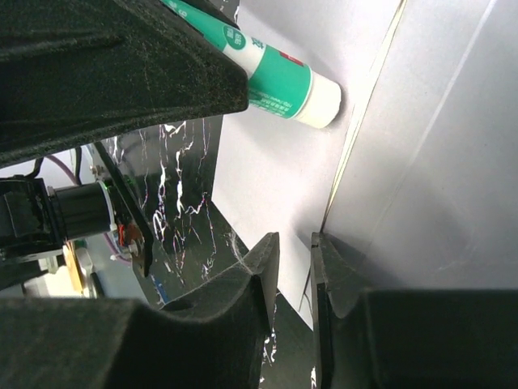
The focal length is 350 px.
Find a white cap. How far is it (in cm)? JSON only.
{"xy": [319, 111], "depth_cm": 12.0}
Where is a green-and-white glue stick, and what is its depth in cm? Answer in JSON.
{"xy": [292, 92], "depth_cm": 11.1}
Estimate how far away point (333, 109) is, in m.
0.123
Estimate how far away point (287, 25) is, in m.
0.140
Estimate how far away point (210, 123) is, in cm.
20.9
